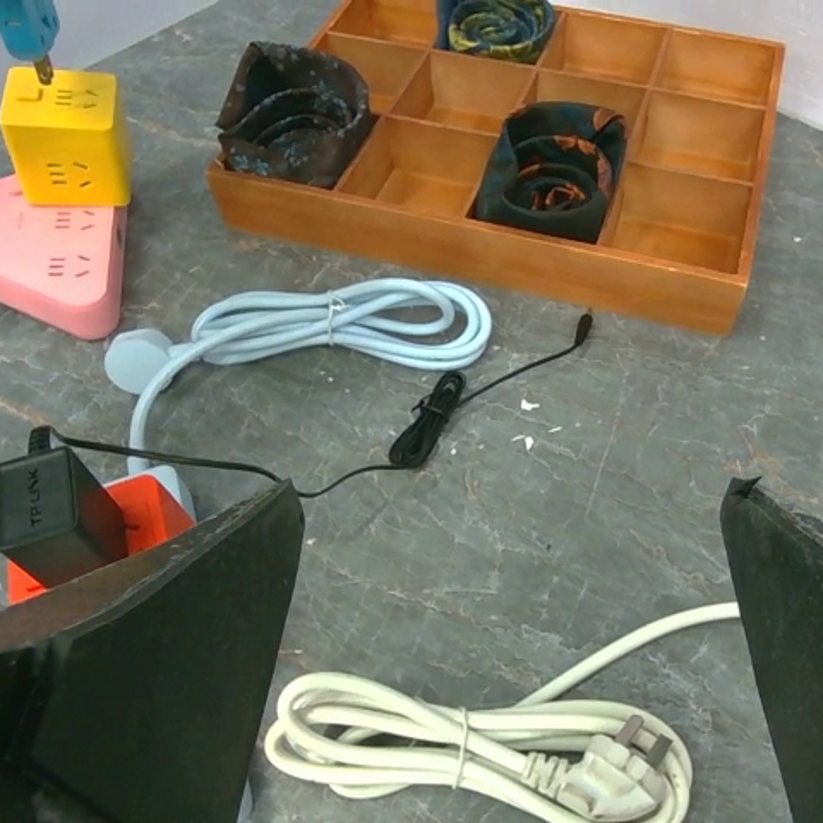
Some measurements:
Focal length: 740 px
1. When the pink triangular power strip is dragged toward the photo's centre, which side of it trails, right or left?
left
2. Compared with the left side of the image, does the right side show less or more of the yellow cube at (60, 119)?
less
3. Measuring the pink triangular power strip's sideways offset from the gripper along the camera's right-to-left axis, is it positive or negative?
positive
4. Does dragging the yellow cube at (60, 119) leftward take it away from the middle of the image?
yes
